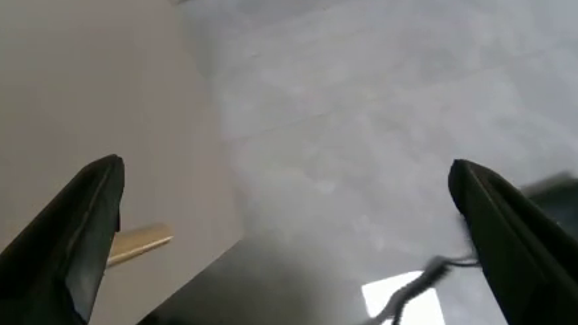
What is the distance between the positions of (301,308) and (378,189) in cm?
24.1

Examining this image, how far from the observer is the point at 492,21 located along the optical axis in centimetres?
75.1

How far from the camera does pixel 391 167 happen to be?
0.743 m

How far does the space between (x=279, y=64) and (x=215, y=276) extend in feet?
1.265

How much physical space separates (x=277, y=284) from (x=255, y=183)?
17.8 centimetres

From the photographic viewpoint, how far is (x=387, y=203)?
29.16 inches

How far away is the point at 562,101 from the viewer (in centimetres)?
72.6

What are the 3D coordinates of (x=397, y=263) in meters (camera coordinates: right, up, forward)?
(0.179, -0.168, 0.735)

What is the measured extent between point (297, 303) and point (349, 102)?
1.156ft

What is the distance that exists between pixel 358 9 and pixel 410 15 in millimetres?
86

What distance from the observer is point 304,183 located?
29.50 inches

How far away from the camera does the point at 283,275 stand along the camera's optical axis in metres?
0.745

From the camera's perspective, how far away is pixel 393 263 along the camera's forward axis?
0.735m

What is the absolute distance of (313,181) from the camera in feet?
2.457

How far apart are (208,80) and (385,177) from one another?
13.65 inches

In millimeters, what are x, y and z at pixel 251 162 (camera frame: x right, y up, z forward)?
(-66, 0, 755)

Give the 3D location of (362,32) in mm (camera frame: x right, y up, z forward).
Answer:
(123, 220, 759)

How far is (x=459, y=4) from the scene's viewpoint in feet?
2.476
